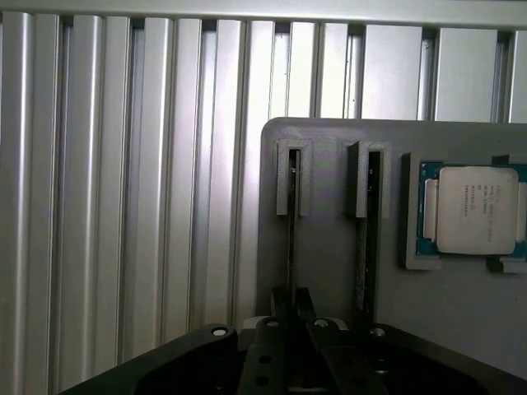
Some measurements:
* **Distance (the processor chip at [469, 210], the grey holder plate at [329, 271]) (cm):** 7.3
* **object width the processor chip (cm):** 3.8
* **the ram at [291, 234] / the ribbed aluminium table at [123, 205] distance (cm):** 9.6
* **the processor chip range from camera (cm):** 15.2
